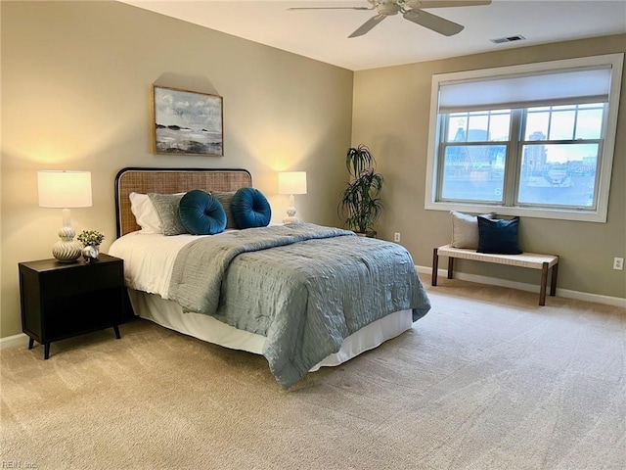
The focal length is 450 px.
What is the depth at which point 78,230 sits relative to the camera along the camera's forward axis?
11.6ft

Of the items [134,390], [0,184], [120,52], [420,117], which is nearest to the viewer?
[134,390]

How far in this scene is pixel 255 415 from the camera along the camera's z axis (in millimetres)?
2342

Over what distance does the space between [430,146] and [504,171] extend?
0.90 metres

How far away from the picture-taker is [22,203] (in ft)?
10.5

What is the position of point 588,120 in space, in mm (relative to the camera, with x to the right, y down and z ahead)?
(2777, -1149, 4520)

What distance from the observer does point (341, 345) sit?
2.85 metres

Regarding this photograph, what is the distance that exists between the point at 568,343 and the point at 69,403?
3407 millimetres

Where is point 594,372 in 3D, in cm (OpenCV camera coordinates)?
(183, 89, 292)

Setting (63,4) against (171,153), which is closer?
(63,4)

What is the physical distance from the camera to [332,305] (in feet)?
9.04

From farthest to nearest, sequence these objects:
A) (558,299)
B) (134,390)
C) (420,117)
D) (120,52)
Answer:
(420,117)
(558,299)
(120,52)
(134,390)

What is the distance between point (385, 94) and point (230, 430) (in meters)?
4.72

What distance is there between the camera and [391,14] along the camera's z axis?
113 inches

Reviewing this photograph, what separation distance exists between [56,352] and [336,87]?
4.39m

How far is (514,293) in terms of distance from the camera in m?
4.80

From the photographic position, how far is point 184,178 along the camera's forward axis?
4.19m

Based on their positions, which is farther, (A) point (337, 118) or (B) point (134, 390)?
(A) point (337, 118)

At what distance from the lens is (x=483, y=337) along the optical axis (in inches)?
138

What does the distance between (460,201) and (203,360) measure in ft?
12.2

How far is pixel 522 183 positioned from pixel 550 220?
509 mm

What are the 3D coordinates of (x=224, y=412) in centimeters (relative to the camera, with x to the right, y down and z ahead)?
(-47, 94, 236)

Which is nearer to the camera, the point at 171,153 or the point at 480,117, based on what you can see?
the point at 171,153
